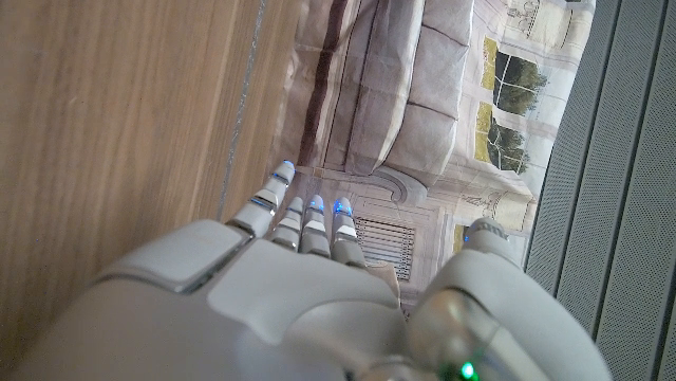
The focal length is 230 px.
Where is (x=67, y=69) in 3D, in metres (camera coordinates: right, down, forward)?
(-0.130, -0.057, 0.111)

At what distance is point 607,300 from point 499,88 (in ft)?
3.514

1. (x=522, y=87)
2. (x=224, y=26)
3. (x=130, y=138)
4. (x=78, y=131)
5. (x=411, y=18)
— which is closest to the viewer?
(x=78, y=131)

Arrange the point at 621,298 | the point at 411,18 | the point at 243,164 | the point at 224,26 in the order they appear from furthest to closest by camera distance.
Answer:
the point at 621,298
the point at 411,18
the point at 243,164
the point at 224,26

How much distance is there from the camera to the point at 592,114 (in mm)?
1236

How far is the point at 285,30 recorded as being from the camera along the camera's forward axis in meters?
0.495

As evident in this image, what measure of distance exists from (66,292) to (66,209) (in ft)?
0.157

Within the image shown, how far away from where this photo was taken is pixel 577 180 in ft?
4.115

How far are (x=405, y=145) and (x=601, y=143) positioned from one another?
1.349 metres

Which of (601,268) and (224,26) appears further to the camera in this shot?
(601,268)

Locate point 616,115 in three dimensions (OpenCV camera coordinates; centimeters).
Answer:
(139.0, -38.8, 119.1)

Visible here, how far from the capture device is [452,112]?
23.60 inches

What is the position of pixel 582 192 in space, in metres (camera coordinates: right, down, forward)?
(1.264, -0.033, 1.234)

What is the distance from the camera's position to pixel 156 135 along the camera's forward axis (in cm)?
18.1

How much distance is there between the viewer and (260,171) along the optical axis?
541 millimetres

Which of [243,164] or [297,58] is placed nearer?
[243,164]

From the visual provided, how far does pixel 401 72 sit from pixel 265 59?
0.329 m

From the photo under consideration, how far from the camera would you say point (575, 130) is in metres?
1.247

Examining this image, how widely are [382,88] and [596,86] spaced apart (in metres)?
1.428

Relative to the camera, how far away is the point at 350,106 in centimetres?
57.1

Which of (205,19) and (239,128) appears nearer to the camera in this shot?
(205,19)

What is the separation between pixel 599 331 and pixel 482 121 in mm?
1150

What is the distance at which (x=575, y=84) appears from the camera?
1239 mm
